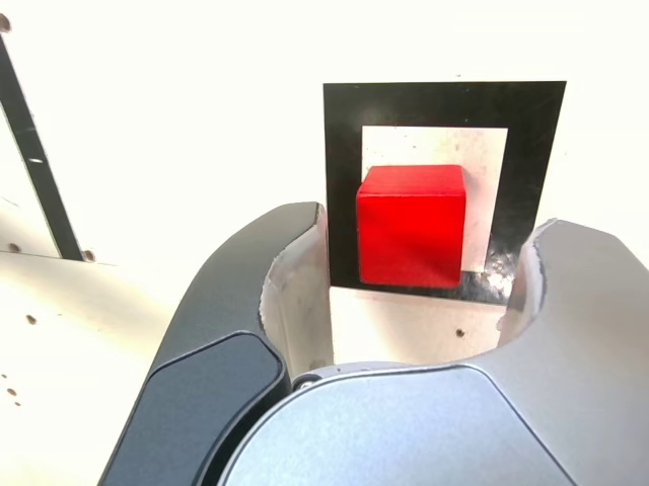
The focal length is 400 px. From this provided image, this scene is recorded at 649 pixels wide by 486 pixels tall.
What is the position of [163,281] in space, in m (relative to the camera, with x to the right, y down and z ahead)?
(-0.102, 0.025, 0.256)

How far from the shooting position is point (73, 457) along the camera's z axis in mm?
403

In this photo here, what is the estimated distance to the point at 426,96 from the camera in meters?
0.17

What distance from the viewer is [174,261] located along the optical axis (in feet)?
0.81

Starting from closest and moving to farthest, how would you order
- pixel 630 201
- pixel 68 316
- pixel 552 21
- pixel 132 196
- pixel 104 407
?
pixel 552 21 → pixel 630 201 → pixel 132 196 → pixel 68 316 → pixel 104 407

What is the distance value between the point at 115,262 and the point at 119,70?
123 mm

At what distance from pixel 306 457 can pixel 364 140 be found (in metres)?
0.15

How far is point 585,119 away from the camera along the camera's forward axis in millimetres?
157

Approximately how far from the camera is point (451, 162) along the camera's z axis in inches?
6.99

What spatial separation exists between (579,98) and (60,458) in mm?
535

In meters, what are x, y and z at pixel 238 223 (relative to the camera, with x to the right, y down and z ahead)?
(-0.046, -0.011, 0.221)

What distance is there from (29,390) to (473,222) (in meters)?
0.41

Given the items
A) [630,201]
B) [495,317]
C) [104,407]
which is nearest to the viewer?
[630,201]

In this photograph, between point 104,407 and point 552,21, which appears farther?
point 104,407

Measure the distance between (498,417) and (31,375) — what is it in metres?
0.42

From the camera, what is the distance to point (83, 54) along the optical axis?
0.20 m

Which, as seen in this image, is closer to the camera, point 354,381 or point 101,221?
point 354,381

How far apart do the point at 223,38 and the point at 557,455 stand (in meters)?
0.19

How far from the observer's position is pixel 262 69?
0.591 ft

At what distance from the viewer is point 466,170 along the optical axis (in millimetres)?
177

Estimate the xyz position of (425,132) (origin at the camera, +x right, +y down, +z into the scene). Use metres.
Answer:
(0.046, -0.049, 0.175)

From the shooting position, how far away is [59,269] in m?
0.28

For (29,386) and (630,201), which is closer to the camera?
(630,201)
